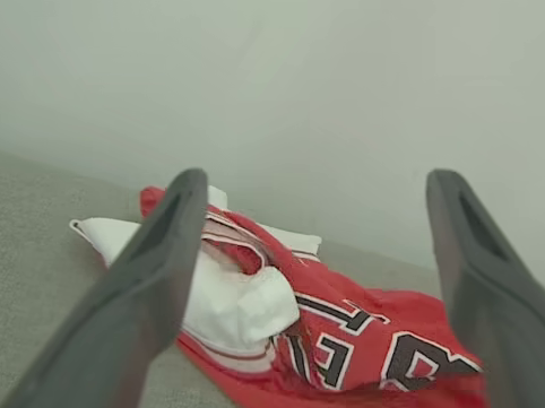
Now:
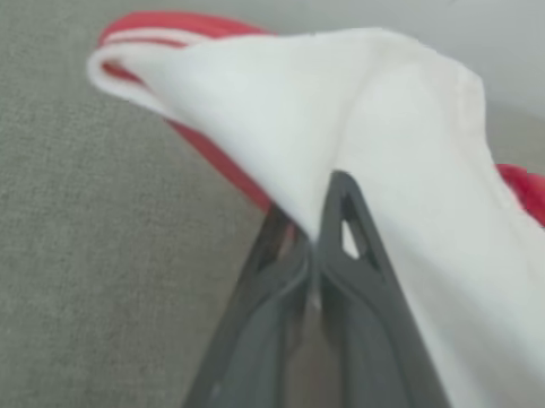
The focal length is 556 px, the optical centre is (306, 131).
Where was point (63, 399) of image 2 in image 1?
[176, 404]
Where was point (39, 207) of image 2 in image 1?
hidden
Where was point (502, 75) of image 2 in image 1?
hidden
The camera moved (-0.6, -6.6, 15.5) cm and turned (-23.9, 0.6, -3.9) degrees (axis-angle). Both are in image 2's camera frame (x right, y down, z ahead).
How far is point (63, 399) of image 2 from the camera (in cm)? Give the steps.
Match in image 1: (176, 404)
Lens distortion: small
With the camera's turn undone = (176, 404) rotated by (23.9, -0.6, 3.9) degrees = (174, 145)
Disparity in y = 145 - 399 = -254 px
Pixels from centre = 145 - 131 = 14 px
Depth = (focal length * move down - pixels from centre * move ahead) / disparity = (556 * (-6.6) - 14 * 15.5) / (-254) = (-3669.6 - 217) / (-254) = -3886.6 / (-254) = 15.3 cm
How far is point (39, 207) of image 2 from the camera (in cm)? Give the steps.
Match in image 1: hidden, so can't triangulate
Estimated depth ≈ 18.5 cm
